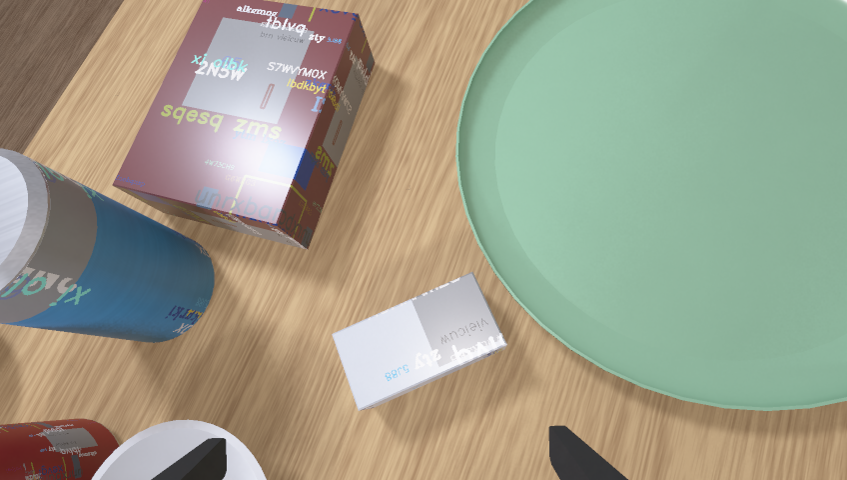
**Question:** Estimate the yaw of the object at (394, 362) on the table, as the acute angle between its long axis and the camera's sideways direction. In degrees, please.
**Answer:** 23

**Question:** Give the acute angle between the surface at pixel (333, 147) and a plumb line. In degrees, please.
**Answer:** 0

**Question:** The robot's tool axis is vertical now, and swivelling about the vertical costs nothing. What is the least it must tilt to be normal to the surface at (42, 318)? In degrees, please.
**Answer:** 90

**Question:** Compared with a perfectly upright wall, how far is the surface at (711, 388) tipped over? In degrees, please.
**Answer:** 62

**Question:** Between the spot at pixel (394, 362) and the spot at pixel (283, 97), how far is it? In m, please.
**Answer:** 0.158

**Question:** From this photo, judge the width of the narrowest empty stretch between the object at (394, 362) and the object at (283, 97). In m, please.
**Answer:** 0.060

